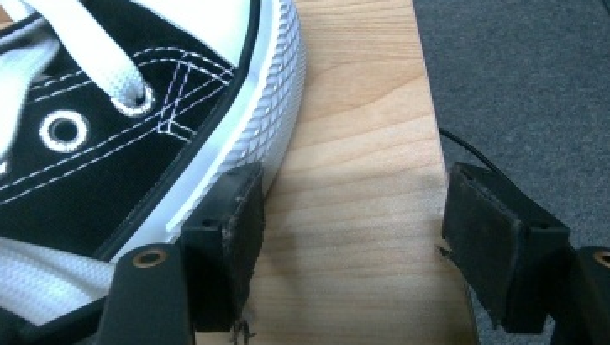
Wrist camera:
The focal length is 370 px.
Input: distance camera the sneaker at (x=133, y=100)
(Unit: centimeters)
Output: 10.2 centimeters
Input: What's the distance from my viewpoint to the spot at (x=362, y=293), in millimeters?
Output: 109 millimeters
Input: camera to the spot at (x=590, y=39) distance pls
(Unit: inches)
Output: 34.5 inches
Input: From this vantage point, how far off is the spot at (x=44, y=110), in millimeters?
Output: 95 millimeters
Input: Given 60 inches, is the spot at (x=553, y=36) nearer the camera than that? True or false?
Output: True
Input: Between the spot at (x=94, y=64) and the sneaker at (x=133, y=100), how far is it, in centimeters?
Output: 1.3 centimeters
